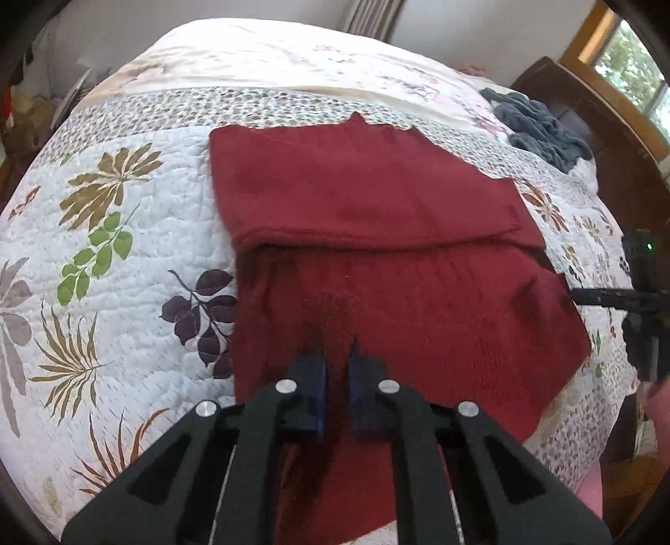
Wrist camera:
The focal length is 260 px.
Question: Please report the distance between the lens and the red sweater at <377, 273>.
Options: 20.9 cm | 10.1 cm | 2.4 cm | 4.9 cm
Answer: 20.9 cm

Question: does the spot at <423, 231> exceed 11 cm in distance from the camera
Options: Yes | No
Answer: Yes

Question: Check whether the distance from the camera to the spot at <362, 260> is below 30 cm.
Options: No | Yes
Answer: Yes

Question: The spot at <197, 260> vs the spot at <446, 210>, which is nearer the lens?
Options: the spot at <197, 260> | the spot at <446, 210>
Answer: the spot at <197, 260>

Question: Range to the spot at <528, 285>?
Options: 26.3 cm | 18.2 cm | 12.6 cm
Answer: 26.3 cm

Question: From where the camera stands, is the spot at <284, 151> or the spot at <208, 283> closer?
Options: the spot at <208, 283> | the spot at <284, 151>
Answer: the spot at <208, 283>

